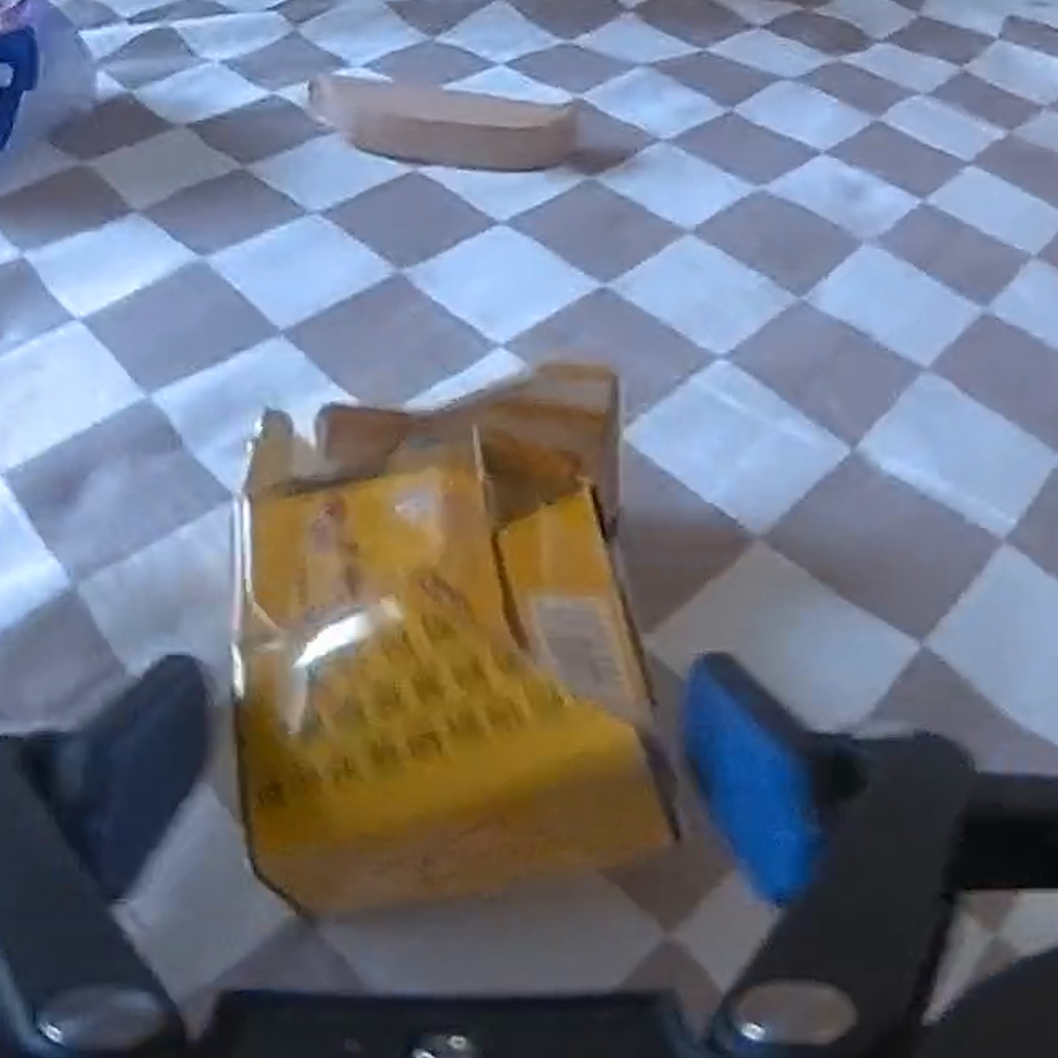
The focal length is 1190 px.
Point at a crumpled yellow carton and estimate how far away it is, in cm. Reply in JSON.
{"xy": [440, 679], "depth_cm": 12.4}
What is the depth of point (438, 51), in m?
0.43
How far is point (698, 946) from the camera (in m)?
0.15
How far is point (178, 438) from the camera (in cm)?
24.5
